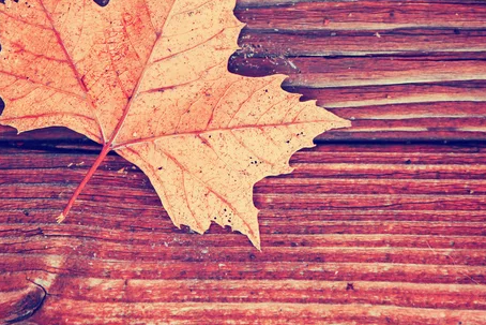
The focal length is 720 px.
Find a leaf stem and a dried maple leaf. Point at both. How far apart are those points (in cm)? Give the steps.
Leaf stem: at (85, 181), depth ~ 29.1 cm
Dried maple leaf: at (151, 70), depth ~ 28.0 cm
Offset across the image ~ 5.3 cm
Depth offset = 29.1 - 28.0 = 1.1 cm
Total distance = sqrt(offset across the image**2 + depth offset**2) = sqrt(5.3**2 + 1.1**2) = 5.4 cm
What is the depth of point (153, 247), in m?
0.310
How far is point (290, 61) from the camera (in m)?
0.313
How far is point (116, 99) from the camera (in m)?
0.283
